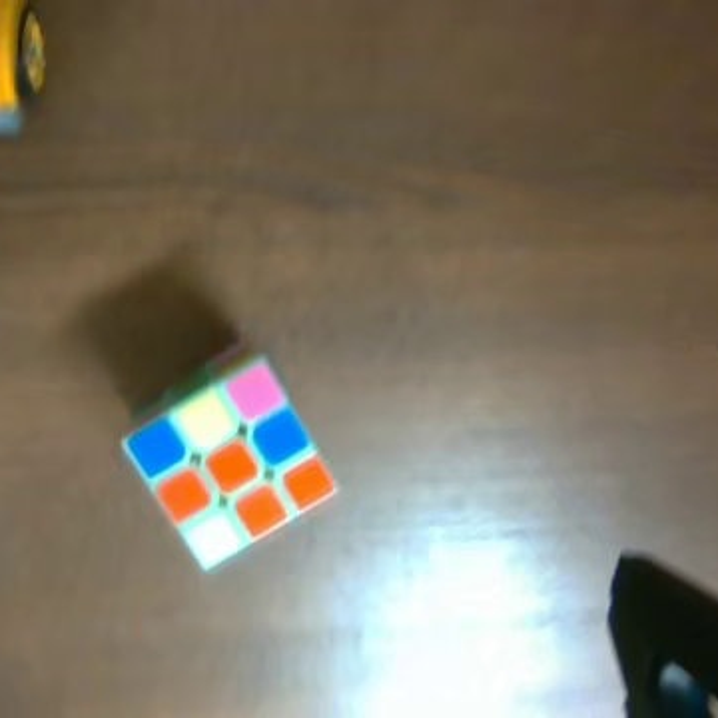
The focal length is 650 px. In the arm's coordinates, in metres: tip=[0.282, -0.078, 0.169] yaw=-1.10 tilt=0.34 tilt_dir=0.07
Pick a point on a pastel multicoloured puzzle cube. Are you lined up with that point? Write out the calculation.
Pastel multicoloured puzzle cube: at (222, 451)
Where the gripper would land: (215, 419)
Error right in the picture ≈ 0.002 m
Error up in the picture ≈ -0.011 m
Picture right, in the arm's axes = (cos(yaw), sin(yaw)) = (cos(-1.10), sin(-1.10)) = (0.454, -0.891)
Picture up, in the arm's axes = (-sin(yaw), cos(yaw)) = (0.891, 0.454)
Move = error right × picture right + error up × picture up = 0.002 × (0.454, -0.891) + (-0.011) × (0.891, 0.454) = (-0.009, -0.007) m
Target = tip + move = (0.282, -0.078) + (-0.009, -0.007) = (0.273, -0.085) m
Length of the move = √((-0.009)² + (-0.007)²) = 0.011 m
Lined up (within 0.02 m)? 0.011 < 0.02, so yes
